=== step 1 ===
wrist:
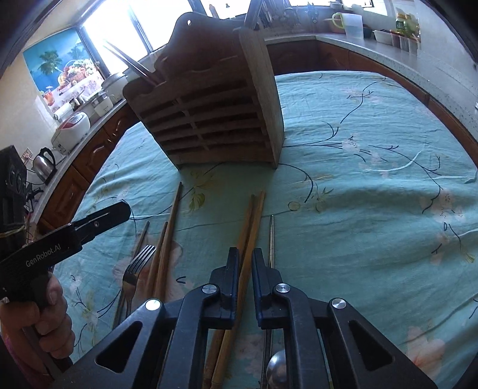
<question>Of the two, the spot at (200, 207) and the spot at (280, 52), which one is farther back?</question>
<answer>the spot at (280, 52)</answer>
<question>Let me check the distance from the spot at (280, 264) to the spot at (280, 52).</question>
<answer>approximately 1100 mm</answer>
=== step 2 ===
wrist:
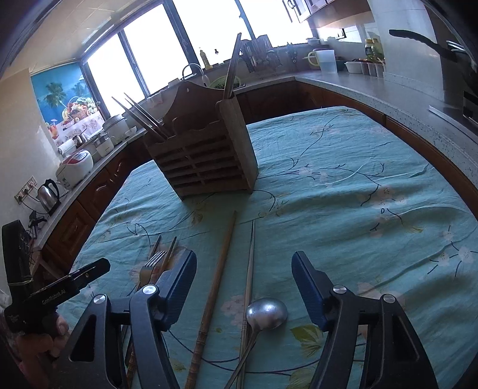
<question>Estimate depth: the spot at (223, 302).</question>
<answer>approximately 150 mm</answer>
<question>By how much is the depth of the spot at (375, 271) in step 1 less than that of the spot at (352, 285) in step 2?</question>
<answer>28 mm</answer>
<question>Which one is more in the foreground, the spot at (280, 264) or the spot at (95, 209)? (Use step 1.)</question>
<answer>the spot at (280, 264)</answer>
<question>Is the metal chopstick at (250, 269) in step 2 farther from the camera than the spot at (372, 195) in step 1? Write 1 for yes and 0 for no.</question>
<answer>1</answer>
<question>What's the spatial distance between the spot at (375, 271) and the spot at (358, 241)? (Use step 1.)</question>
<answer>approximately 25 mm</answer>
